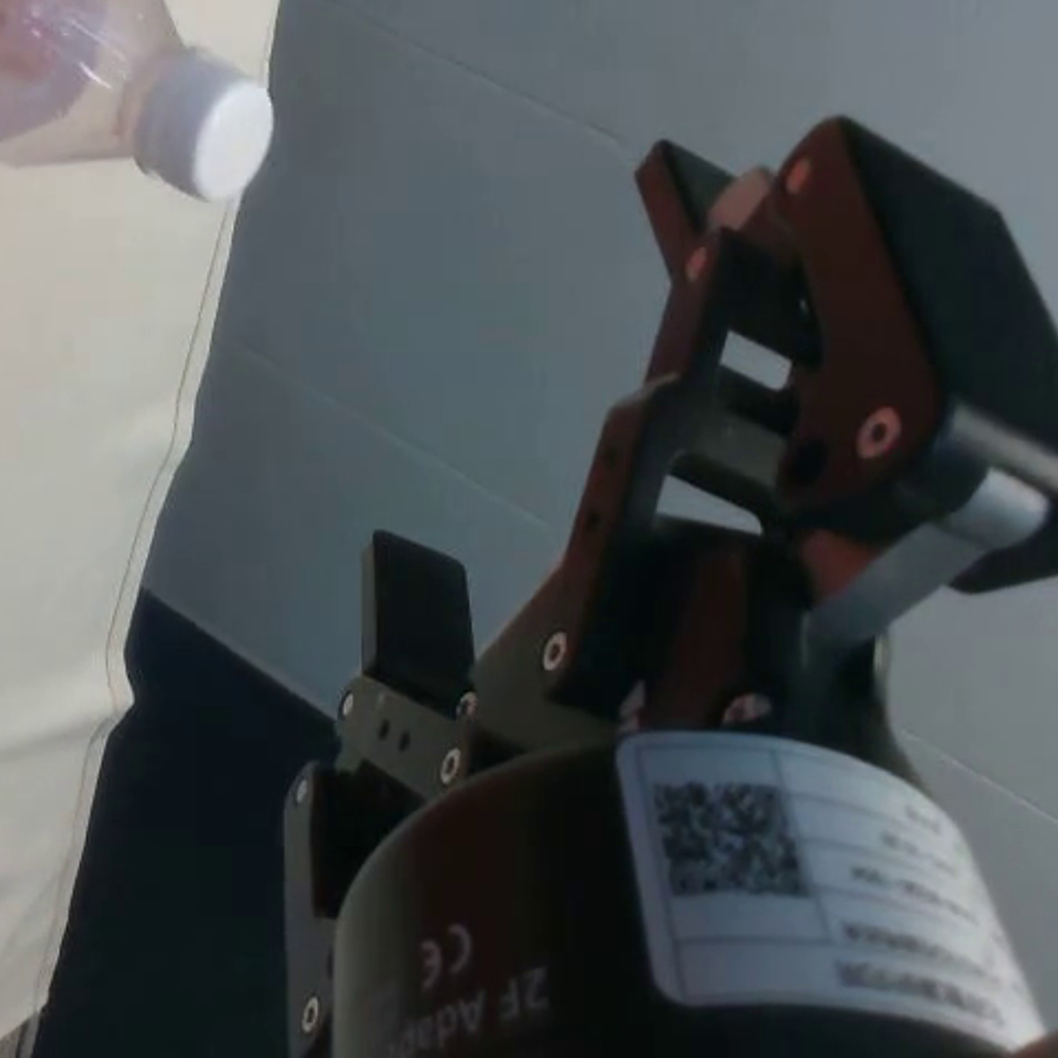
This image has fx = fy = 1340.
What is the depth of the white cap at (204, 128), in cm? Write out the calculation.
Real span ≈ 3.1 cm
Edge pixels: (176, 186), (235, 68)
Apparent span = √((235 − 176)² + (186 − 68)²) = 132 px
Depth = focal length × real span / apparent span = 1340 × 3.1 / 132 = 31.5 cm
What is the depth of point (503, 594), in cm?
153.7
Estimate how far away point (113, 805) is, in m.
1.559
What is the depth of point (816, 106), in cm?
119.7
